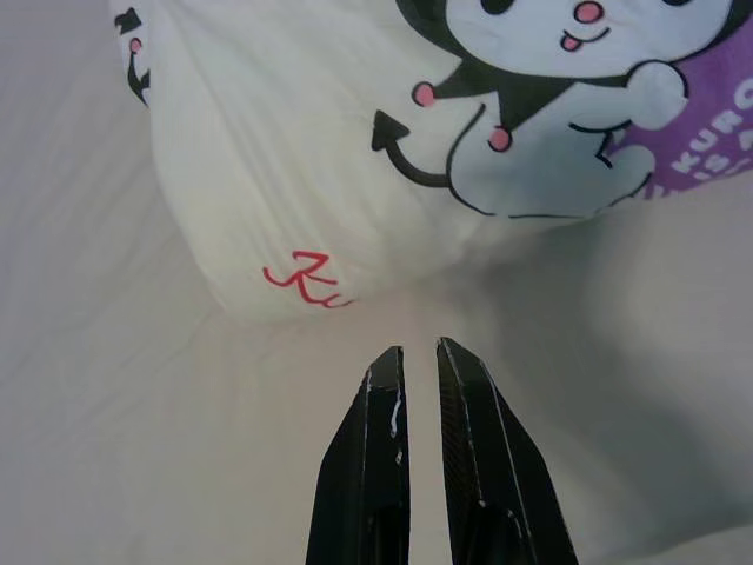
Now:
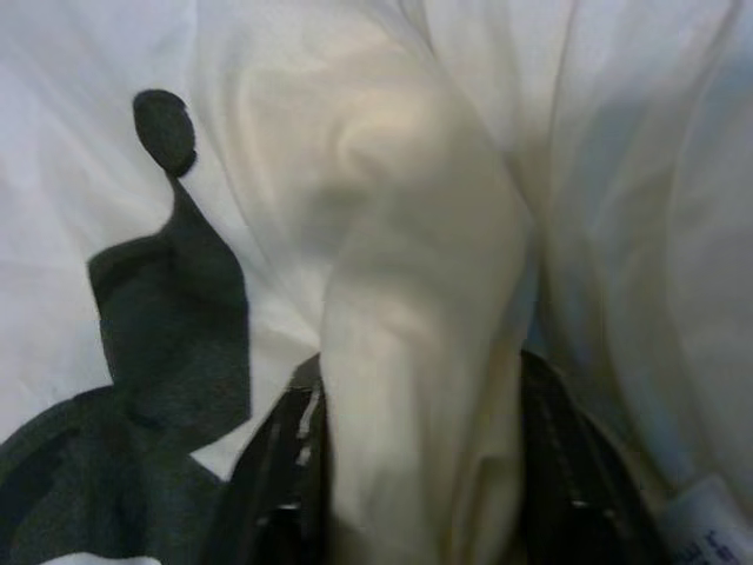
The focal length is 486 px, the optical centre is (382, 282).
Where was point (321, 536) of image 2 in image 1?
on the gripper
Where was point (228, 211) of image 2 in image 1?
out of view
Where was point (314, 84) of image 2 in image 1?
out of view
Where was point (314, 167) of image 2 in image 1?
out of view
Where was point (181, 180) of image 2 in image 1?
out of view
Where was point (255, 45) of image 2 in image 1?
out of view
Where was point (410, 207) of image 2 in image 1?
out of view
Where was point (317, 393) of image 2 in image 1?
on the gripper
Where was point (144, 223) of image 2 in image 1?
out of view
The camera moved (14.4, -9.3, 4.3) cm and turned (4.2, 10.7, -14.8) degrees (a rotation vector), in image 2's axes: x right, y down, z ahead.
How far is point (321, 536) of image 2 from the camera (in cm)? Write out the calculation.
Same point in image 1: it moves with the camera, so can't triangulate
Estimated depth ≈ 6.9 cm
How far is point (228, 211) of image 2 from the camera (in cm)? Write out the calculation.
Same point in image 1: out of view, so can't triangulate
Estimated depth ≈ 11.6 cm
